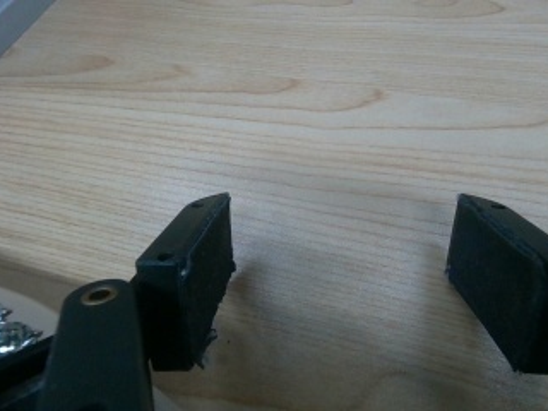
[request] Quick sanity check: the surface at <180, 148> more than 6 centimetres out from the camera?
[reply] Yes
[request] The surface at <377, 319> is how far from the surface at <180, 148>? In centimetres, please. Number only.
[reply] 8.9
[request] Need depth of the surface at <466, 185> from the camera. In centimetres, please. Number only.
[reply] 11.5
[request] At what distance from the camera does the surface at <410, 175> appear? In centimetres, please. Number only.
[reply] 12.0
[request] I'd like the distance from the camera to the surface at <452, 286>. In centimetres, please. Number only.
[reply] 10.0
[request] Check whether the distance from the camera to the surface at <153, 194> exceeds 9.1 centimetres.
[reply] Yes
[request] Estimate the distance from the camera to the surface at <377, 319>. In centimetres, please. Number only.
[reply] 9.8
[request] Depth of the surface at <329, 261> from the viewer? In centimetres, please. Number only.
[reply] 10.9
